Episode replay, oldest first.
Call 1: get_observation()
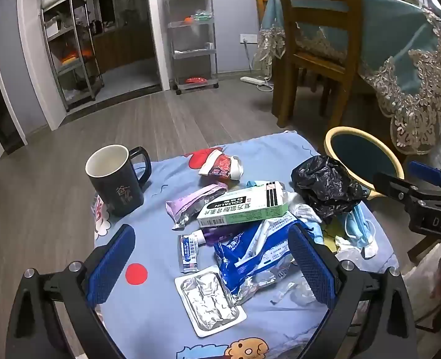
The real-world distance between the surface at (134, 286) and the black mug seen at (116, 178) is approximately 0.169 metres.
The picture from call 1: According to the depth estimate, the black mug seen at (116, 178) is 0.262 metres from the camera.
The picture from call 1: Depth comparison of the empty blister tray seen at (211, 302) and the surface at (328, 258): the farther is the empty blister tray seen at (211, 302).
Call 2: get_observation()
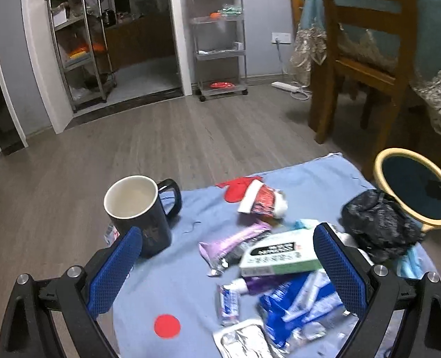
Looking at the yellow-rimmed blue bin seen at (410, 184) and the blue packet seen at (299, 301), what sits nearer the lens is the blue packet.
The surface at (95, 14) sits 1.330 metres from the camera.
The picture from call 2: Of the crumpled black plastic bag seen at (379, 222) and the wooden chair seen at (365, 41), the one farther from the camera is the wooden chair.
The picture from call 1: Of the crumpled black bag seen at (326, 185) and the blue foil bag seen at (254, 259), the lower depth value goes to the blue foil bag.
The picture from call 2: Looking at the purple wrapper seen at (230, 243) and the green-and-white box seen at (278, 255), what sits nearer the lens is the green-and-white box.
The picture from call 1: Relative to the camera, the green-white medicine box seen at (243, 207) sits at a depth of 0.270 metres.
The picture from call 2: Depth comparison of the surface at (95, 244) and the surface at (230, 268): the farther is the surface at (95, 244).
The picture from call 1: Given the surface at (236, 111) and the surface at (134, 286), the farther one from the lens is the surface at (236, 111).
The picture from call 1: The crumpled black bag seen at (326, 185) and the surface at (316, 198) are 0.036 metres apart.
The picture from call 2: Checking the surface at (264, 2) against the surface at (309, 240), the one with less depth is the surface at (309, 240).
